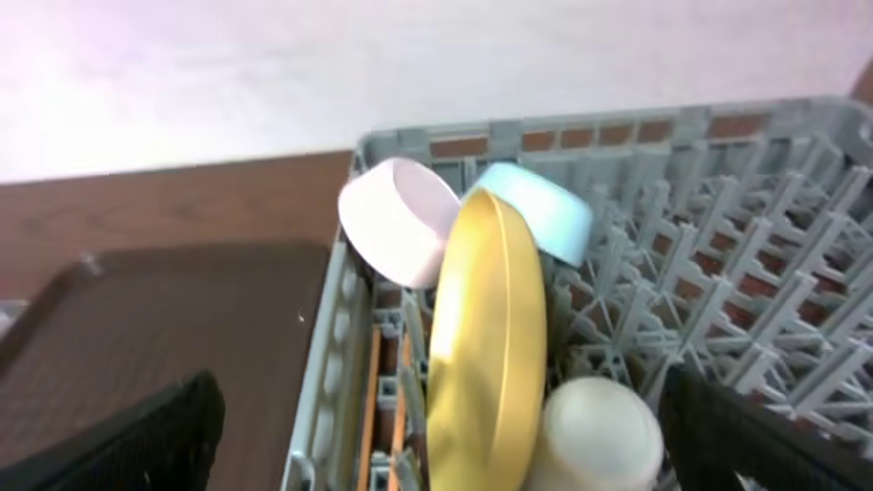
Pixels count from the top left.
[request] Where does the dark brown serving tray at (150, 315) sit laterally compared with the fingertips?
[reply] Left by 0.281 metres
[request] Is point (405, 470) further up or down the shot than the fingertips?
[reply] Down
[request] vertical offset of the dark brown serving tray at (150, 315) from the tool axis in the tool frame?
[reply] Down by 0.175 metres
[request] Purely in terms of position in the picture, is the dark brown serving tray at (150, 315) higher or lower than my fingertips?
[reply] Higher
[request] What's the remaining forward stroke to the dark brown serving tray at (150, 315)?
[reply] 0.293 metres
